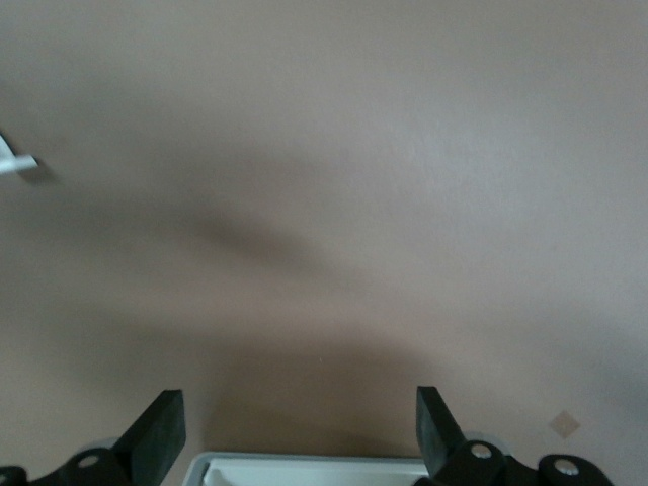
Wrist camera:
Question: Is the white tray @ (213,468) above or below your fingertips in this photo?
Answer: The white tray @ (213,468) appears below the fingertips in the photo.

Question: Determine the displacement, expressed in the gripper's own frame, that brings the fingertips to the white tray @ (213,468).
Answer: It's 10 cm left, 18 cm down and 21 cm forward.

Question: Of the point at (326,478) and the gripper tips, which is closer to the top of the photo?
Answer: The gripper tips are nearer the top of the photo than the point at (326,478).

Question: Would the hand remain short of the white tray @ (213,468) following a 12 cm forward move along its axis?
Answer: Yep

